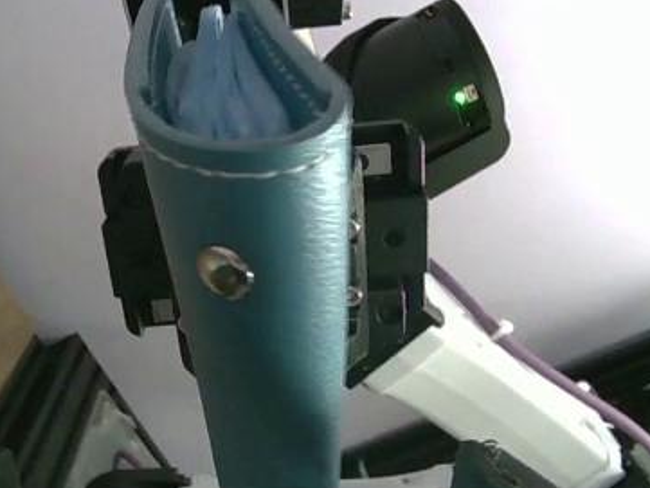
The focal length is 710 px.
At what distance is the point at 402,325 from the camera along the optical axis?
9.37 inches

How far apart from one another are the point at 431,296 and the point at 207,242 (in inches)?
11.49

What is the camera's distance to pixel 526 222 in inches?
28.06

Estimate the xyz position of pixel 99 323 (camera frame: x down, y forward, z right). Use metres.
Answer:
(0.085, 0.736, -0.242)

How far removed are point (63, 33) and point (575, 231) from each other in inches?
20.55

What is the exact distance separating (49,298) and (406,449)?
0.418 m

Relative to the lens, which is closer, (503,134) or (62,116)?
(503,134)

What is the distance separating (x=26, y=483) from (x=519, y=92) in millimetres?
541

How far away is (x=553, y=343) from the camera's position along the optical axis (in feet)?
2.524

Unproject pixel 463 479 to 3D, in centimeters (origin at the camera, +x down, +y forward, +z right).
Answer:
(3.2, 9.9, 1.9)

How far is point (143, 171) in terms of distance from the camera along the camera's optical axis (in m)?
0.206

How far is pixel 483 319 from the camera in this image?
15.68 inches

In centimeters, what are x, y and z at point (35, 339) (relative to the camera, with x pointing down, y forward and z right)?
(9.4, 66.6, -28.5)

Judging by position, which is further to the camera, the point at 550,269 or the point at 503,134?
the point at 550,269

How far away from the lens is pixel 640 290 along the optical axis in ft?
2.466

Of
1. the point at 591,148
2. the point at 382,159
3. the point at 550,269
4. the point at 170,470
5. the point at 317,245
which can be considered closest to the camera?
the point at 317,245

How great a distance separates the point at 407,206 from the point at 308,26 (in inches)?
2.70

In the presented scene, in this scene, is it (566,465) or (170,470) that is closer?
(566,465)

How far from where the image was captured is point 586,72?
25.86 inches

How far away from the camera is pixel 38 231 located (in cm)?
68.7

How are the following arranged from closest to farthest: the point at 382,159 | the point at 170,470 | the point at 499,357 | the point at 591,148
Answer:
1. the point at 382,159
2. the point at 499,357
3. the point at 170,470
4. the point at 591,148

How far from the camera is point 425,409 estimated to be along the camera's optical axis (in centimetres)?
38.1

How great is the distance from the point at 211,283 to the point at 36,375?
63.8cm
